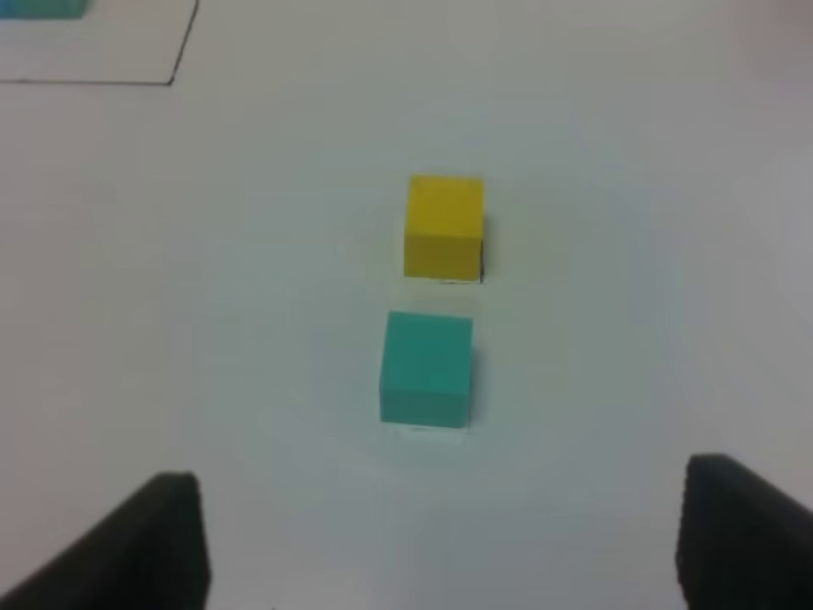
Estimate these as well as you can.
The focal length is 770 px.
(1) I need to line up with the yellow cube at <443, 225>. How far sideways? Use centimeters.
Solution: 2.4 right
